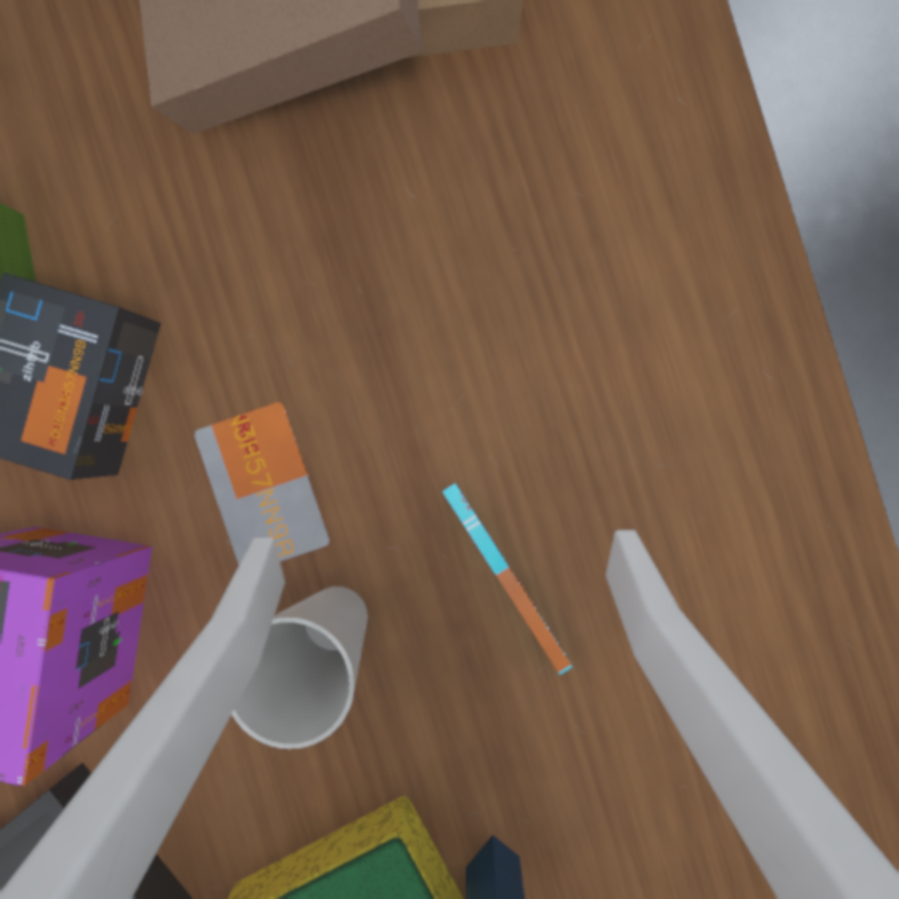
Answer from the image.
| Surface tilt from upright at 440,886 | 0° |
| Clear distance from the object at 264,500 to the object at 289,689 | 2.3 cm |
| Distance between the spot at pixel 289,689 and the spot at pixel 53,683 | 10.6 cm |
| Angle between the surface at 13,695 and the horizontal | 0° |
